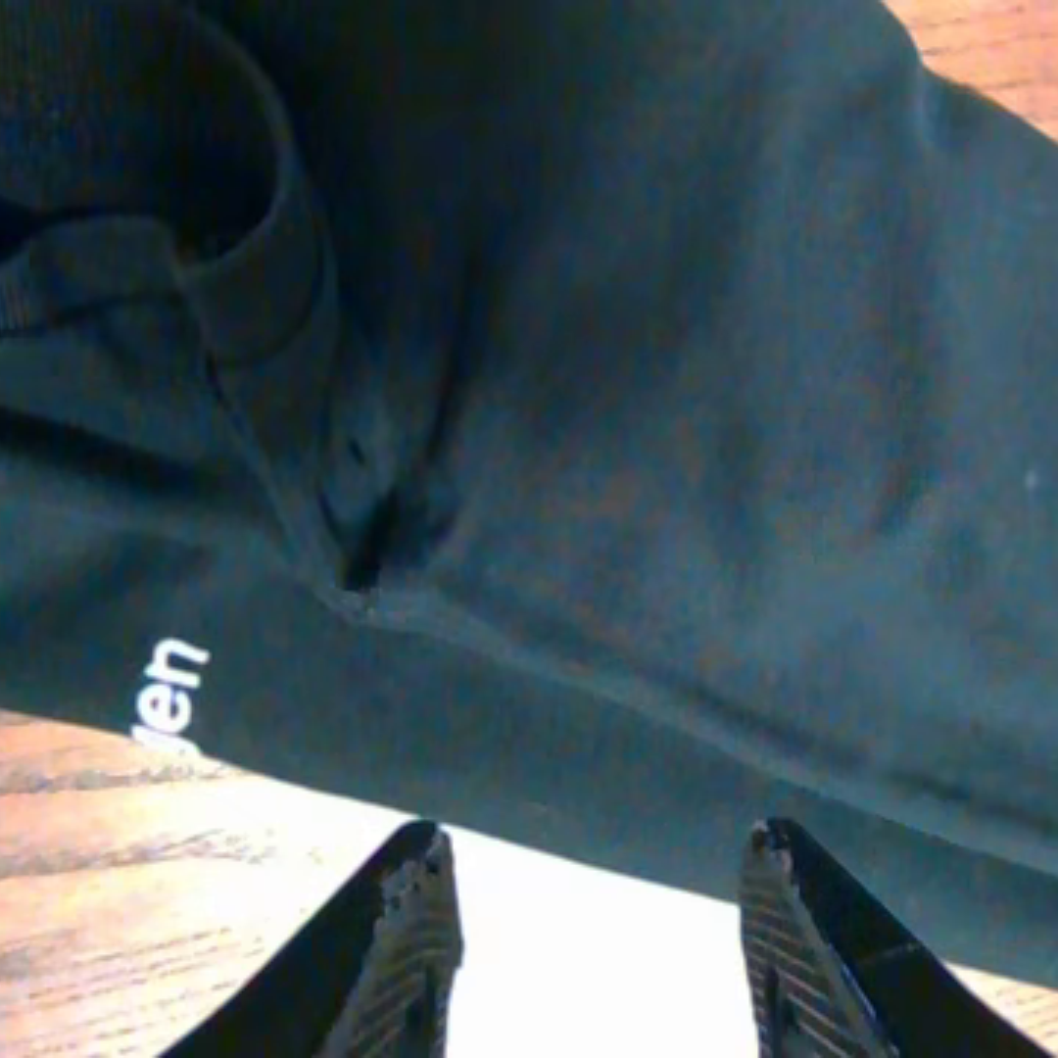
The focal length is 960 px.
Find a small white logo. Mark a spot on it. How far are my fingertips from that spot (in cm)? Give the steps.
Where the fingertips would meet: pixel (592, 868), depth ~ 9.5 cm
Small white logo: pixel (166, 706), depth ~ 17.1 cm
Forward = object depth - fingertip depth = 17.1 - 9.5 = 7.6 cm
Right of the fingertips ~ -7.7 cm
Down from the fingertips ~ -0.2 cm
Total distance = sqrt(forward**2 + right**2 + down**2) = sqrt(7.6**2 + (-7.7)**2 + (-0.2)**2) = 10.8 cm
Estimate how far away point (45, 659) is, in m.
0.17
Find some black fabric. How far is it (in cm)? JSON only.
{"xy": [577, 439], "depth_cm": 18.0}
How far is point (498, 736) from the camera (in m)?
0.19
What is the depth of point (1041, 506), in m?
0.20
